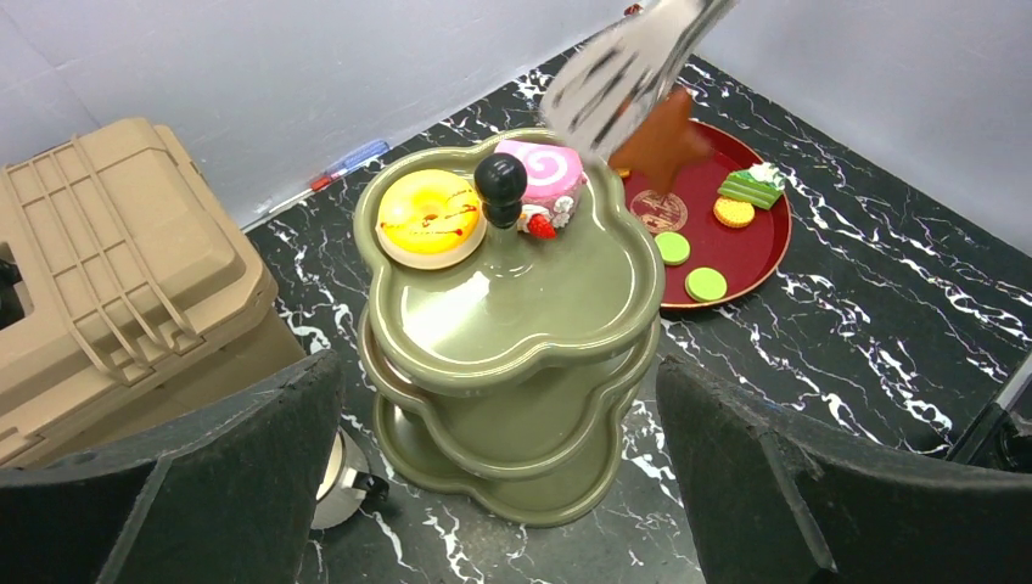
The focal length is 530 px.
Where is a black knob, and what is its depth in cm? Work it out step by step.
Position in the image: (499, 177)
Endpoints: (477, 191), (525, 191)
Apparent size = 525 − 477 = 48 px
True size ≈ 2.5 cm
Depth = focal length × true size ÷ apparent size = 530 × 2.5 ÷ 48 = 27.6 cm
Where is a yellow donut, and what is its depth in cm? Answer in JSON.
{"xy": [431, 230], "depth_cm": 31.8}
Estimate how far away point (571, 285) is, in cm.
32.7
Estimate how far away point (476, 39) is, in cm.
72.7
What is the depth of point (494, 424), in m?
0.39
